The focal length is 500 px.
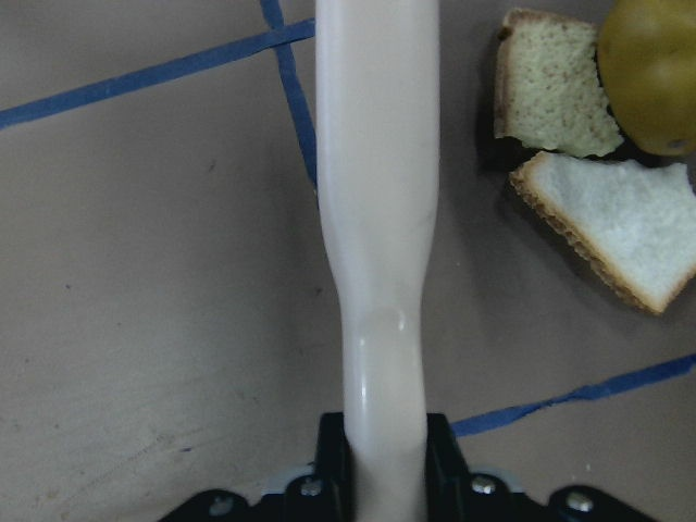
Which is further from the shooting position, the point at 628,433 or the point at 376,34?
the point at 628,433

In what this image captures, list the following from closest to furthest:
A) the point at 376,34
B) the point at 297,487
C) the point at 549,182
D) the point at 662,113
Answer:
the point at 297,487, the point at 376,34, the point at 662,113, the point at 549,182

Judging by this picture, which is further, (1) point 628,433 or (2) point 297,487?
(1) point 628,433

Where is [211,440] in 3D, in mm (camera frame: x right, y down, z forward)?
(-81, 103, 292)

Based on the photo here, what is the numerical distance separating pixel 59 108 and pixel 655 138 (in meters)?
0.316

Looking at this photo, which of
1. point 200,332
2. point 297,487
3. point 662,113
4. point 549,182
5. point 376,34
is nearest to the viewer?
point 297,487

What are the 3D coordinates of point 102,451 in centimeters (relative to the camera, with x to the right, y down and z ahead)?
(-14.4, 11.0, 29.2)

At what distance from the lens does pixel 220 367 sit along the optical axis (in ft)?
0.951

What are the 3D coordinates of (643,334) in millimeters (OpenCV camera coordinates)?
(167, 41, 288)

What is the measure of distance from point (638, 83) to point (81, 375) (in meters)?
0.330

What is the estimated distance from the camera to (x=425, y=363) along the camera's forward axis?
0.289 metres

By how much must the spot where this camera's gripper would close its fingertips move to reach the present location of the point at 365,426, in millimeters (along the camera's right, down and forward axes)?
(-8, -14, -27)

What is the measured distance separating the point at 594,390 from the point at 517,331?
0.057 m

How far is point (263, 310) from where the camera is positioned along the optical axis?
289 millimetres

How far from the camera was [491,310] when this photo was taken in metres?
0.288

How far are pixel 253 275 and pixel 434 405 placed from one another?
0.128m

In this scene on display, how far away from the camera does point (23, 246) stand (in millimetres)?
287

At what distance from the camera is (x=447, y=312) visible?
0.945ft

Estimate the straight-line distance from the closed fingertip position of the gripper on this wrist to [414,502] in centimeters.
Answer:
2.9

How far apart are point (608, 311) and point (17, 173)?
345mm

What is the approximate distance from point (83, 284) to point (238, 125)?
127 millimetres

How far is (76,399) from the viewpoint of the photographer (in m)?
0.291

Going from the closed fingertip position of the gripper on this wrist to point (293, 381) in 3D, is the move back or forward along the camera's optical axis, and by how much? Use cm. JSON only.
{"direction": "forward", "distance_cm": 13.0}

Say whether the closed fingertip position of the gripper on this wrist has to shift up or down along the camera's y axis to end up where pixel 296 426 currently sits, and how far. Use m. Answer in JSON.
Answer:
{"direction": "down", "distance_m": 0.037}

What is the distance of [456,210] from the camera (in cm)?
28.6

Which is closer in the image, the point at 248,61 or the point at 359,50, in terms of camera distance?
the point at 359,50

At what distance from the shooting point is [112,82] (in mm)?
284
